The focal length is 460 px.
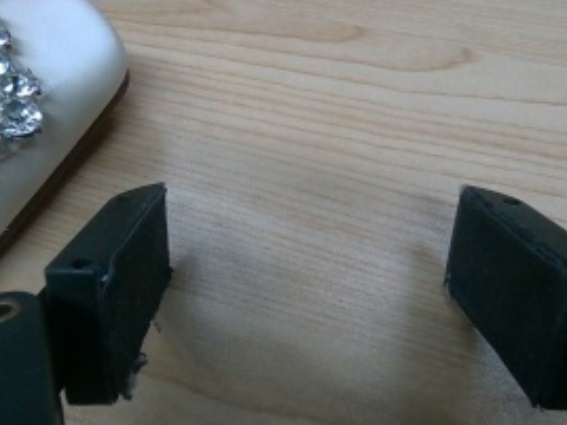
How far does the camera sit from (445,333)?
10.4 centimetres

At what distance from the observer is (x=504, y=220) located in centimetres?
7.8

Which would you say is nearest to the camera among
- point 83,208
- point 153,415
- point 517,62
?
point 153,415

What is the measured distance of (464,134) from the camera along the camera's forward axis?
5.06 inches

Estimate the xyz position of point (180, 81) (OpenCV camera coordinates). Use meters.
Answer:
(-0.031, -0.039, 0.136)

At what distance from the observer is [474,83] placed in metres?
0.14

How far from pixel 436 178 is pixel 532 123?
35 millimetres

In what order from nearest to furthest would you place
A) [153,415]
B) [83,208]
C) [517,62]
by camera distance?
[153,415] → [83,208] → [517,62]

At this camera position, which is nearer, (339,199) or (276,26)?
(339,199)

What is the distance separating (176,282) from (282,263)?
0.03 meters

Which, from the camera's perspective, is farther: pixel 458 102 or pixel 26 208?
pixel 458 102

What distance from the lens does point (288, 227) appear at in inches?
4.52

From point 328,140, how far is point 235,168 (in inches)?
1.06

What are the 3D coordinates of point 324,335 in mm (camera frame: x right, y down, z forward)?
(9, 27, 103)

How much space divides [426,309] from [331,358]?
0.03m

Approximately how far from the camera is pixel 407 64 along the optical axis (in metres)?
0.14

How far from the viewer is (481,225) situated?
83mm

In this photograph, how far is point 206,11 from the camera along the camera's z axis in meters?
0.15

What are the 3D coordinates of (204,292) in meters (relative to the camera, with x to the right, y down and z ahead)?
(-0.018, 0.019, 0.107)

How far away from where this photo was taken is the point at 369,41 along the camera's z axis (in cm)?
14.4

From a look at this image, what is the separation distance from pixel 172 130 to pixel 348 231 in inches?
2.22
